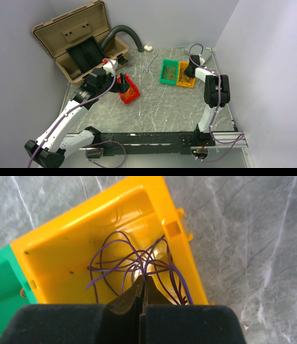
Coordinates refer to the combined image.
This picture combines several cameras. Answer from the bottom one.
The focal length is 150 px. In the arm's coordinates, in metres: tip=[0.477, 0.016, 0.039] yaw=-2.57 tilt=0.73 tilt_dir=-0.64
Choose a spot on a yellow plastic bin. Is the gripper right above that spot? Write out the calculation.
Yellow plastic bin: pixel (62, 256)
Spot straight below the gripper: (150, 273)
Gap right in the image ≈ -0.062 m
Gap up in the image ≈ 0.024 m
Image right, in the arm's axes = (cos(yaw), sin(yaw)) = (cos(-2.57), sin(-2.57)) = (-0.841, -0.541)
Image up, in the arm's axes = (-sin(yaw), cos(yaw)) = (0.541, -0.841)
Move = gap right · image right + gap up · image up = -0.062 · (-0.841, -0.541) + 0.024 · (0.541, -0.841) = (0.065, 0.013) m
Target = tip + move = (0.477, 0.016) + (0.065, 0.013) = (0.542, 0.029) m
Distance to move = √(0.065² + 0.013²) = 0.066 m
Lined up (within 0.02 m)? 0.066 ≥ 0.02, so no
